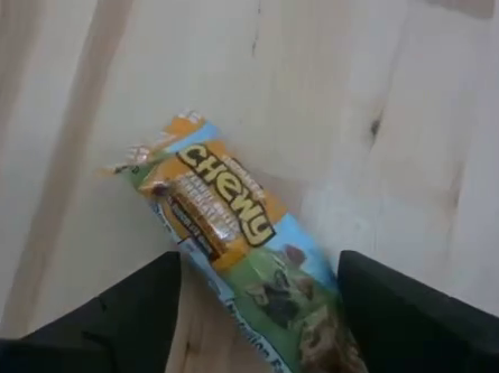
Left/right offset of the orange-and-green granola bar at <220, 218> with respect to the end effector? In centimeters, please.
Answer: The lateral move that lines the hand up with the orange-and-green granola bar at <220, 218> is 1.2cm left.
